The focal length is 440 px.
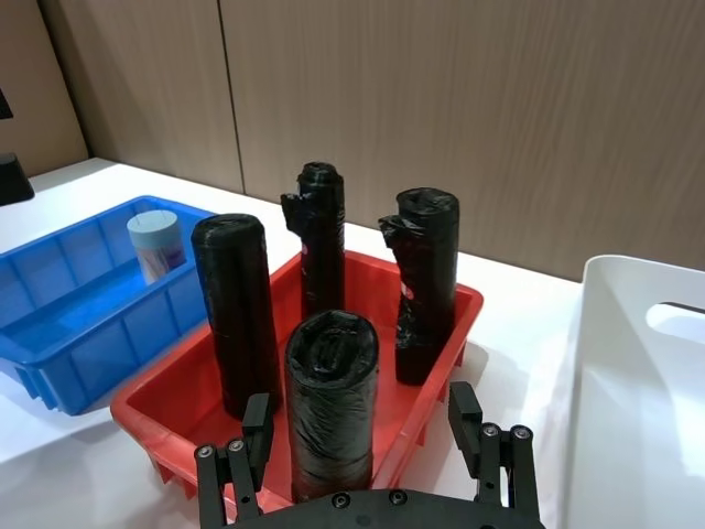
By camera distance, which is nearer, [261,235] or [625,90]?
[261,235]

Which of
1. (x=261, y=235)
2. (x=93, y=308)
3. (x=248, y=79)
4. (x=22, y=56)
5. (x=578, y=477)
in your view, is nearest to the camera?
(x=261, y=235)

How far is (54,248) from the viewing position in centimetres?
44.5

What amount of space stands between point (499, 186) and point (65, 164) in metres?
0.778

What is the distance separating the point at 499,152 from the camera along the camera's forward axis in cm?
48.5

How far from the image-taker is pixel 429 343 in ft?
1.143

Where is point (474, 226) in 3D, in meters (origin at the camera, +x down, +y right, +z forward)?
(-0.048, 0.155, 0.543)

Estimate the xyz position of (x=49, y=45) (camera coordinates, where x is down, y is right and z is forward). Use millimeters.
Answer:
(-374, -514, 734)

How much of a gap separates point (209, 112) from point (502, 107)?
0.434 meters

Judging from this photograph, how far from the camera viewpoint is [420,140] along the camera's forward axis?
52.4 centimetres

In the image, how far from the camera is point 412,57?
1.577 ft

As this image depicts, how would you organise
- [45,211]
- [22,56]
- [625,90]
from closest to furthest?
[625,90] → [45,211] → [22,56]

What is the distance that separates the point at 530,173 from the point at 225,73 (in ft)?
1.429

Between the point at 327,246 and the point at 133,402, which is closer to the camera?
the point at 133,402

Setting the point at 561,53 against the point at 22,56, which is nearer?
the point at 561,53

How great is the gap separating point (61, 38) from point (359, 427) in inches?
34.08

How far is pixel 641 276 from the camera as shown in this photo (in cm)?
32.7

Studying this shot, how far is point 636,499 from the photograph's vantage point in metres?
0.293

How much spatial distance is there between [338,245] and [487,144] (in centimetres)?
22.9

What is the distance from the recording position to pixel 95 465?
1.010 feet

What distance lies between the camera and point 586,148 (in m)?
0.441

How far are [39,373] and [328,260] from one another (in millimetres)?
234

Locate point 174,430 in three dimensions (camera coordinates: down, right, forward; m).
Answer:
(0.119, -0.127, 0.311)
